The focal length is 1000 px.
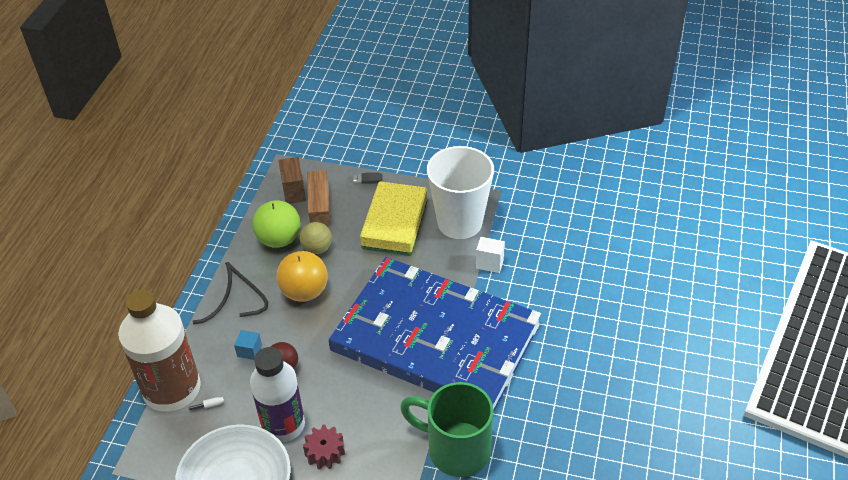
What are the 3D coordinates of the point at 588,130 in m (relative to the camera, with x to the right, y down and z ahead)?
(0.243, -0.162, 1.480)

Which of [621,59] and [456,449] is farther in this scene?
[621,59]

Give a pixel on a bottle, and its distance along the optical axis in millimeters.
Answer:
(158,353), 1102 millimeters

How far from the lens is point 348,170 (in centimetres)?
145.6

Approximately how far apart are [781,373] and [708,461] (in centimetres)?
14.9

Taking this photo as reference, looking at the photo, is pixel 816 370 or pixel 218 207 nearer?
pixel 816 370

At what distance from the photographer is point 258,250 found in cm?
135.4

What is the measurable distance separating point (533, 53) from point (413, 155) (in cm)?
24.4

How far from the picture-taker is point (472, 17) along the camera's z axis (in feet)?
5.117

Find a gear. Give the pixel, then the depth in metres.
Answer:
[324, 447], 1.123 metres

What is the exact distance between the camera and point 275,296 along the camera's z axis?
1.299 metres

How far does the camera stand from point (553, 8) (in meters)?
1.299

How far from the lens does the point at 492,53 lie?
1492 mm

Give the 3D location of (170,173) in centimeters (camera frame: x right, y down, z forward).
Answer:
(-66.1, -17.3, 261.0)

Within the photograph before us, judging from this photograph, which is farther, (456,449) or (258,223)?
(258,223)

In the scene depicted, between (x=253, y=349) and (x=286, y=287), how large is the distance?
91 mm

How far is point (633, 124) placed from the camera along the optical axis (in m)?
1.497

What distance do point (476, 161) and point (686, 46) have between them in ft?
1.690

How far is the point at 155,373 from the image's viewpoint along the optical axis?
1.126m
